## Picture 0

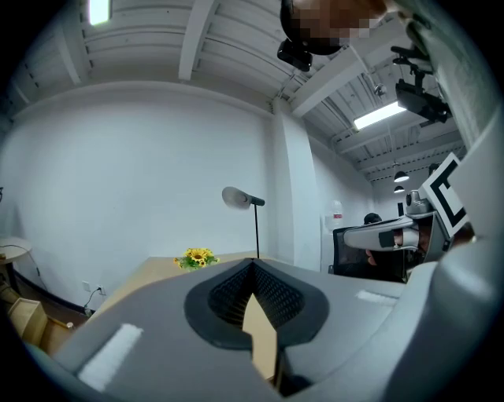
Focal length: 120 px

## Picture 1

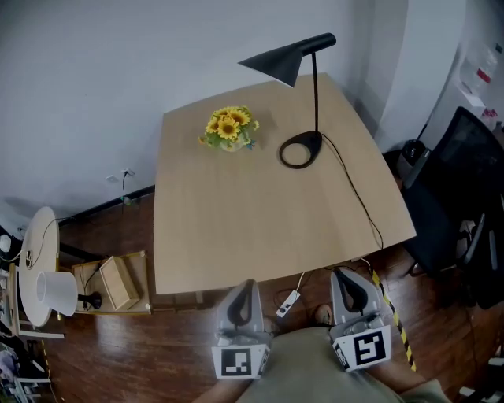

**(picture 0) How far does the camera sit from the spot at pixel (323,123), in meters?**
2.27

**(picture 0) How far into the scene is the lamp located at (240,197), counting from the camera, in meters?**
0.52

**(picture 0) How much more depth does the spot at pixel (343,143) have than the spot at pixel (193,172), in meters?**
1.72

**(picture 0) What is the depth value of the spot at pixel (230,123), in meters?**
1.32

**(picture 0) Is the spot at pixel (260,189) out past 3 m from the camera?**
no

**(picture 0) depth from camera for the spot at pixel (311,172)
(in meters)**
1.56

